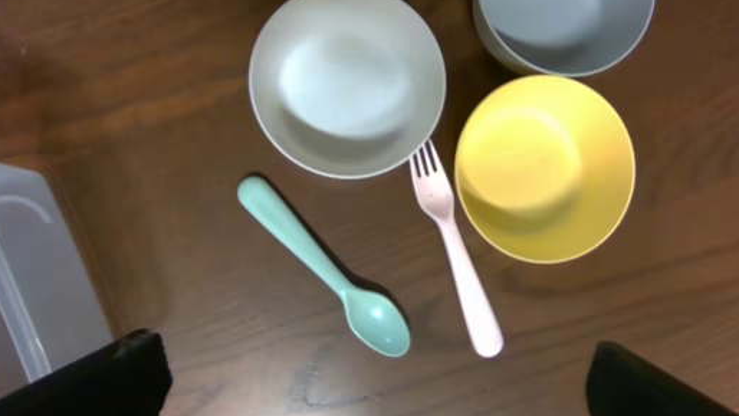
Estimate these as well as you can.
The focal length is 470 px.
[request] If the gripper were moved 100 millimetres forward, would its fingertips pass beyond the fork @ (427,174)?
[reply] No.
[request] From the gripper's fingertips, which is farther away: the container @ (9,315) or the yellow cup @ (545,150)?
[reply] The yellow cup.
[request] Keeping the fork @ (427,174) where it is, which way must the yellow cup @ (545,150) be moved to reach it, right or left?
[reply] Left.
